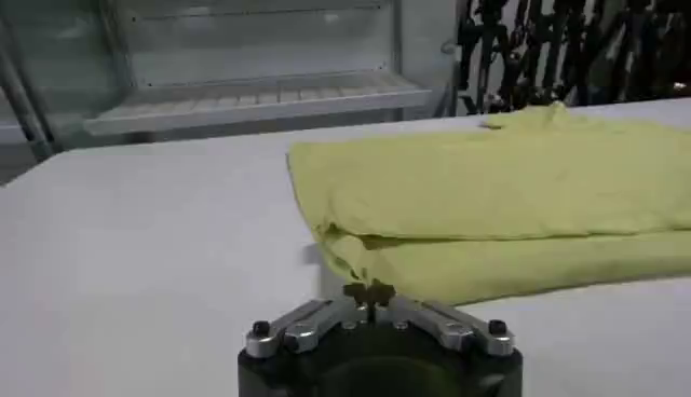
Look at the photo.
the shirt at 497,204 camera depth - 30.9 centimetres.
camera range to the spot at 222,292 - 23.0 centimetres.
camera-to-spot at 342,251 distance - 24.7 centimetres.
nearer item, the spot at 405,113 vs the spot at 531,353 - The spot at 531,353.
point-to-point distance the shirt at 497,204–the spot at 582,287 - 10.2 centimetres.
